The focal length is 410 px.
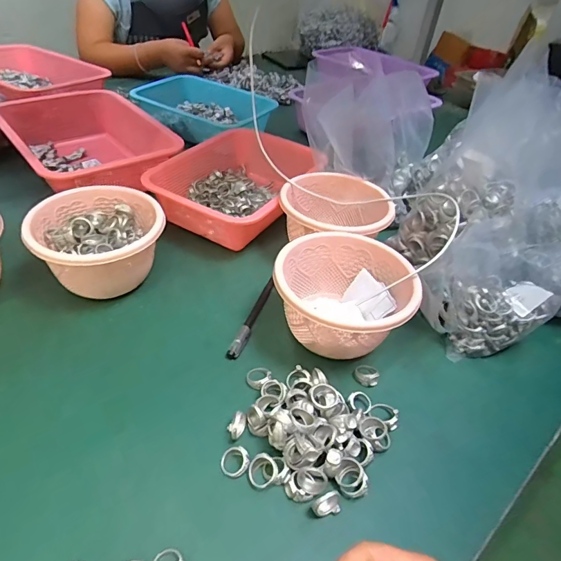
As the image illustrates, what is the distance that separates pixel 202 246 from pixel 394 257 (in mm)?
267

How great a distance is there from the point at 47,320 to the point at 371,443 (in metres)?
0.368

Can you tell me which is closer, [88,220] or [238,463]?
[238,463]

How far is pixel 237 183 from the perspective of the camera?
660 millimetres

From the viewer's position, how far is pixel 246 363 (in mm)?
436

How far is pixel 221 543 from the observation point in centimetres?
31.1

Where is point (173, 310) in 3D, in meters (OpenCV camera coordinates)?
(-0.128, 0.035, 0.478)

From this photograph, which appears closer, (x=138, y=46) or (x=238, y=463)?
(x=238, y=463)

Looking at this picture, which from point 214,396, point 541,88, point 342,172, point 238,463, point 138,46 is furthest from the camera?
point 138,46

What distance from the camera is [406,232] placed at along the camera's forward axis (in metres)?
0.566

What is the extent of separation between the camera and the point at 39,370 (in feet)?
1.329

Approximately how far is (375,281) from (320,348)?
11.2cm

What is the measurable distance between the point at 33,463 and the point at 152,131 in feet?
1.811

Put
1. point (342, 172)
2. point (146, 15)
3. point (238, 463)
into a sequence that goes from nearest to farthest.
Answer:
1. point (238, 463)
2. point (342, 172)
3. point (146, 15)

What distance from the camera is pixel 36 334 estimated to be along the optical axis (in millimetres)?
434

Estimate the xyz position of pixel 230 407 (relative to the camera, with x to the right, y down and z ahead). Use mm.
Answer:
(-50, 124, 396)

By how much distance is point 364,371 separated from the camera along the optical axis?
1.459ft

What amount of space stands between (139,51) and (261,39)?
0.546 meters

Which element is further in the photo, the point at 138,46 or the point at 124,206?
the point at 138,46

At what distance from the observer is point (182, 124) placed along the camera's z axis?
803 millimetres

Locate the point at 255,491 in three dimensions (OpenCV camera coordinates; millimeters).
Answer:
(-21, 176, 339)

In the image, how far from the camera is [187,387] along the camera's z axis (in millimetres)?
410

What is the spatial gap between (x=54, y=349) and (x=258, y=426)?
0.774ft
